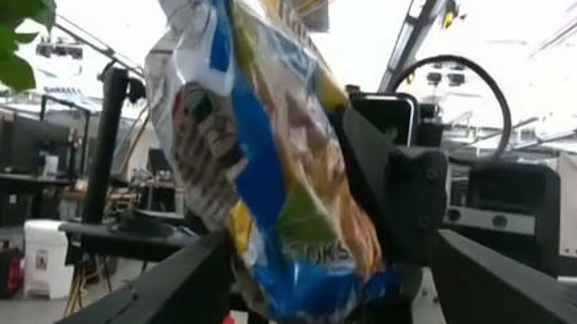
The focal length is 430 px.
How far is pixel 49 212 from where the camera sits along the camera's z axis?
162.27 inches

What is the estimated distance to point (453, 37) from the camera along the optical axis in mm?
3697

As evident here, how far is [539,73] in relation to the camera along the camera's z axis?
3.809 metres

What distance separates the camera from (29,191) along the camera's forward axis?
383.8 centimetres

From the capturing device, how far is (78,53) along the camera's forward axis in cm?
411.2

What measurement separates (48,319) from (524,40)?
14.248ft

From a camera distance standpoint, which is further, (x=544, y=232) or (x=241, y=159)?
(x=544, y=232)

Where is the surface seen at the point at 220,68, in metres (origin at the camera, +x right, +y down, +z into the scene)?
(-0.015, -0.021, 0.098)

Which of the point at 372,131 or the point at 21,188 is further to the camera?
the point at 21,188

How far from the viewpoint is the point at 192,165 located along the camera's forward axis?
105mm

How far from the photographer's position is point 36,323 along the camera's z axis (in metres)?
2.890

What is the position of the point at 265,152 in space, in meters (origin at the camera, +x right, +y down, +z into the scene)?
(-0.005, -0.002, 0.100)

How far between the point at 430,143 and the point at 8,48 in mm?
233

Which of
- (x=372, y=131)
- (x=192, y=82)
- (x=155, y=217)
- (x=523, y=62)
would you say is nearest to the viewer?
(x=192, y=82)

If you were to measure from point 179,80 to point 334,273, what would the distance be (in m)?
0.058

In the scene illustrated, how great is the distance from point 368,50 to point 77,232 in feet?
9.416

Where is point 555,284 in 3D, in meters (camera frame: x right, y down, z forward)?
(0.047, 0.022, 0.073)

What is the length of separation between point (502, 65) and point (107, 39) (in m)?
3.588

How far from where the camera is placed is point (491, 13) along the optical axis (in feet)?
11.296

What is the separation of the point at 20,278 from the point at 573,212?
508.6cm

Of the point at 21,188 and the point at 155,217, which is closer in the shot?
the point at 155,217

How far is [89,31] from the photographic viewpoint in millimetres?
3857

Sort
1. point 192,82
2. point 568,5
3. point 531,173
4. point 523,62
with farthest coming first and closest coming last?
point 523,62
point 568,5
point 531,173
point 192,82
